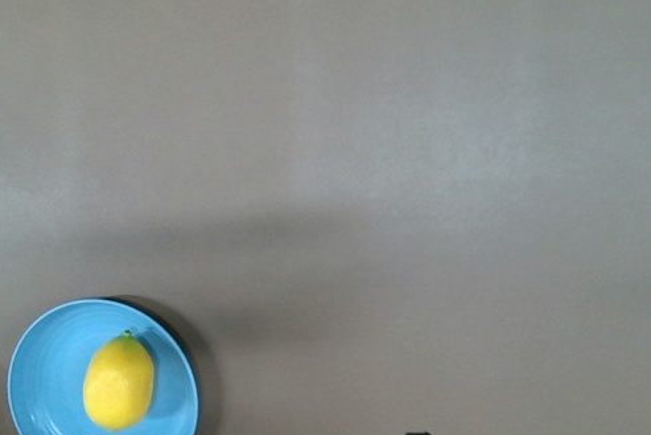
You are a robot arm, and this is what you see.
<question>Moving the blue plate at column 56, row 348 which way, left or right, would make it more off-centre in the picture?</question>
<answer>left</answer>
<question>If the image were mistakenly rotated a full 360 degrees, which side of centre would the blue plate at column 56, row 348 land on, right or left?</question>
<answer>left</answer>
